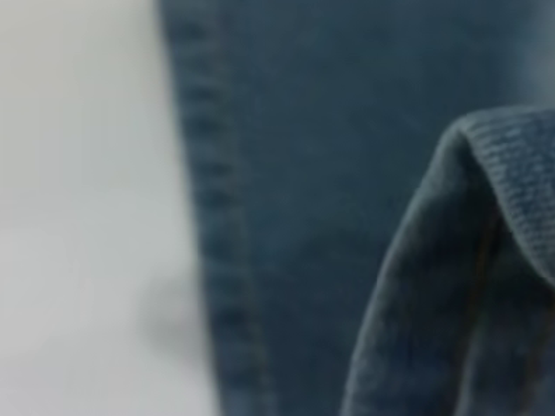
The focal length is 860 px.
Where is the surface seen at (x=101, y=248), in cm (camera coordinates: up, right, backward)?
(-1.3, -5.8, -29.1)

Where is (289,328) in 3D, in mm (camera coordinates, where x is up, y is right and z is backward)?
(-40, 4, -286)

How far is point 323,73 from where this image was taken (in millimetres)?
301

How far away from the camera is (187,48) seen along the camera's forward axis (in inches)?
11.98

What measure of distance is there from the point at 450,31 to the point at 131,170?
122mm

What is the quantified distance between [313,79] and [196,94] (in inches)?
1.61

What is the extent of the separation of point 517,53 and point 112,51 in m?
0.143

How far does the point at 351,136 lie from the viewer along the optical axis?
0.296m

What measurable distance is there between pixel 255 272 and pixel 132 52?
0.292 ft

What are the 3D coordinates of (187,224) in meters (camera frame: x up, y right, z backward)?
(-0.006, -0.030, -0.292)

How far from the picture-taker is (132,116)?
30.0 cm

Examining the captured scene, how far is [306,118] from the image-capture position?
0.298 meters

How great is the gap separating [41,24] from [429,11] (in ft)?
0.449

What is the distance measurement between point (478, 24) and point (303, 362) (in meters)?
0.134

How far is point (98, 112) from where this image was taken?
300mm

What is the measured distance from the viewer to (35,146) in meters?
0.297

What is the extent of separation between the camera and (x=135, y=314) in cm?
28.6

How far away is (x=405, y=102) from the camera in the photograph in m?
0.297
